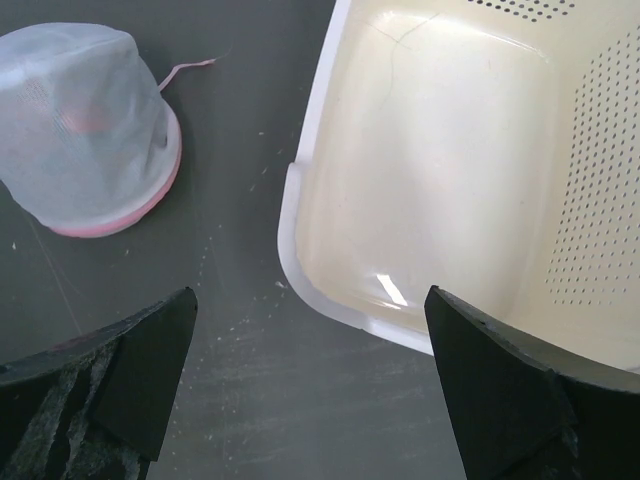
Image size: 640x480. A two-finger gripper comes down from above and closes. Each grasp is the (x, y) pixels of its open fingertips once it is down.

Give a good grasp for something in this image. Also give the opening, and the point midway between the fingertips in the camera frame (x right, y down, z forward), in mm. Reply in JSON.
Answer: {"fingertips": [[291, 323], [349, 278]], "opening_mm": 51, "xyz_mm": [1, 40, 274]}

